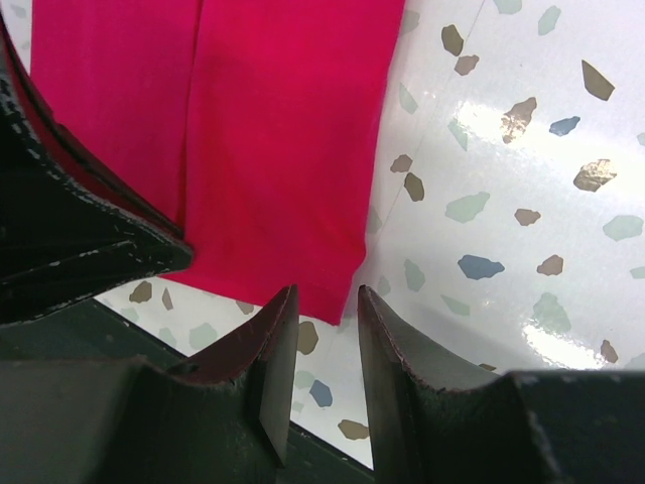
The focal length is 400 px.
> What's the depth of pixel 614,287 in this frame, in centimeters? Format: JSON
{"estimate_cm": 16.7}
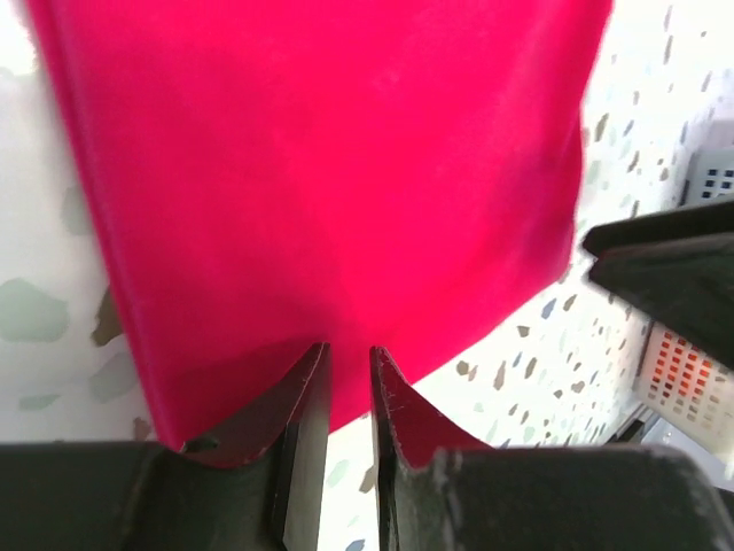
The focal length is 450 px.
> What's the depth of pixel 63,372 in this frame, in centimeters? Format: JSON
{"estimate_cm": 11.4}
